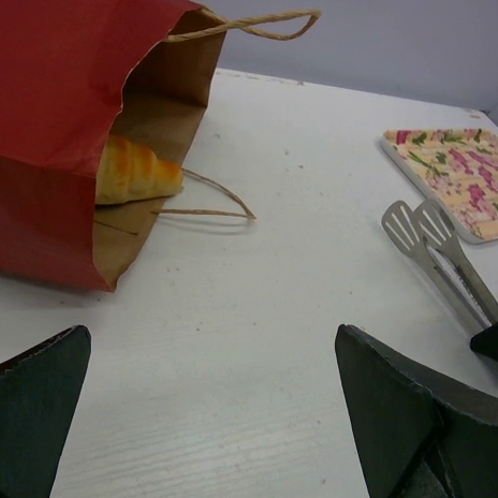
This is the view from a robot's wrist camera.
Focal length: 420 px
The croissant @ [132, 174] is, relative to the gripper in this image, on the left.
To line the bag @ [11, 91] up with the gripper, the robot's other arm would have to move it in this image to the right.
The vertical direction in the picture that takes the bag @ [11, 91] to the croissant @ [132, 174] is down.
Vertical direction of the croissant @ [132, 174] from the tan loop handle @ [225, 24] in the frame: down
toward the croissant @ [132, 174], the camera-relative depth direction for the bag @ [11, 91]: farther
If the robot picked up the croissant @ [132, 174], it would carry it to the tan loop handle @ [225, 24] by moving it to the right in the frame.
